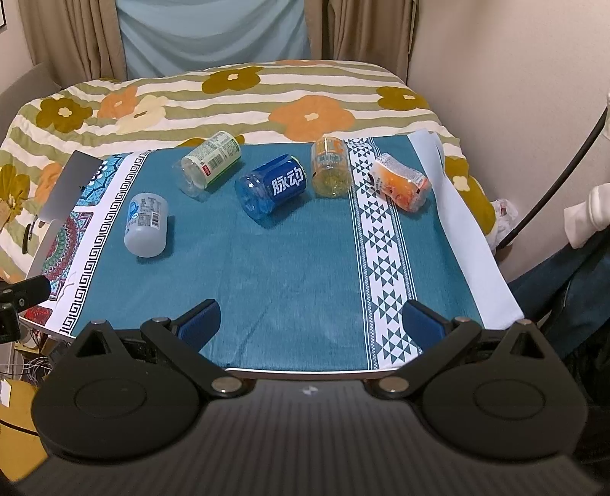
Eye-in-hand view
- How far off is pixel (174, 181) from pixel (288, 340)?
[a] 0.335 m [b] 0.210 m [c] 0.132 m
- [a] 0.335 m
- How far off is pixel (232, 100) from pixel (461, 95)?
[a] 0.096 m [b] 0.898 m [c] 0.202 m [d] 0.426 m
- [b] 0.898 m
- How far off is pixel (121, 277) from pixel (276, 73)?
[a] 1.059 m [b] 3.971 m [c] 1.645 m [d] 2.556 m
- [a] 1.059 m
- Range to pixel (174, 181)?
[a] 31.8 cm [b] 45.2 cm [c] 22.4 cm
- [b] 45.2 cm
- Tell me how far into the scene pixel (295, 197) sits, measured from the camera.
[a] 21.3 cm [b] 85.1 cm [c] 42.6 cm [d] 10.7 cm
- [c] 42.6 cm
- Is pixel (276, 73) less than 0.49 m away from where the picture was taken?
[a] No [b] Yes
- [a] No
